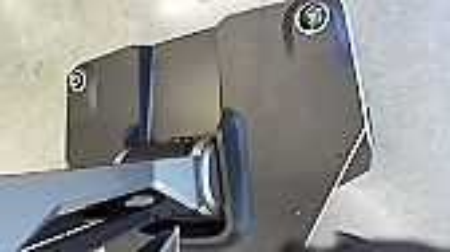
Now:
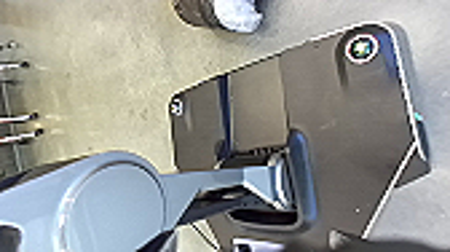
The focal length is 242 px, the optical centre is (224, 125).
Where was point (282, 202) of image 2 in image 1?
[209, 205]
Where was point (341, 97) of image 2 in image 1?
[287, 74]
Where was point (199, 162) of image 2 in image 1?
[99, 155]
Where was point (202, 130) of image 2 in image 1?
[109, 111]
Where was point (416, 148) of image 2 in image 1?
[365, 136]
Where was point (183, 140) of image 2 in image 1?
[81, 125]
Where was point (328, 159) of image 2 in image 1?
[267, 148]
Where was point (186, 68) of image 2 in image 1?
[103, 46]
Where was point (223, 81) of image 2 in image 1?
[146, 53]
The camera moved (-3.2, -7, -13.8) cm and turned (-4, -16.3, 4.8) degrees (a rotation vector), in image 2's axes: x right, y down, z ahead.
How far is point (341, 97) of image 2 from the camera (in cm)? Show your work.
In image 1: (287, 74)
Lens distortion: small
Without the rotation = (287, 74) rotated by (4, 16.3, -4.8) degrees = (365, 39)
Parallax in y = 39 − 97 = -58 px
Pixels from centre = 39 − 125 = -86 px
Depth = (focal length × move down − pixels from centre × move ahead) ÷ parallax = (242 × (-7) − (-86) × (-13.8)) ÷ (-58) = (-1694 − 1186.8) ÷ (-58) = -2880.8 ÷ (-58) = 49.7 cm
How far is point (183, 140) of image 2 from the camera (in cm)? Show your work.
In image 1: (81, 125)
Lens distortion: small
Without the rotation = (81, 125) rotated by (4, 16.3, -4.8) degrees = (162, 117)
Parallax in y = 117 − 140 = -23 px
Pixels from centre = 117 − 125 = -8 px
Depth = (focal length × move down − pixels from centre × move ahead) ÷ parallax = (242 × (-7) − (-8) × (-13.8)) ÷ (-23) = (-1694 − 110.4) ÷ (-23) = -1804.4 ÷ (-23) = 78.5 cm
